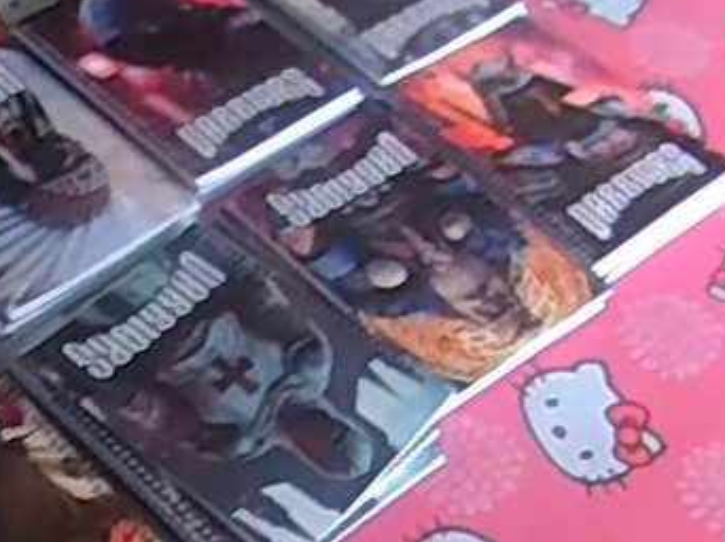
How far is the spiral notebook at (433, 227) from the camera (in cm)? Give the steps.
Endpoints: (291, 150), (530, 344)
True size ≈ 19.3 cm
Size in pixels = sqrt((530 - 291)^2 + (344 - 150)^2) = 308 px
Focal length ≈ 1230 px
Distance = focal length * true size / size in pixels = 1230 * 19.3 / 308 = 77.1 cm
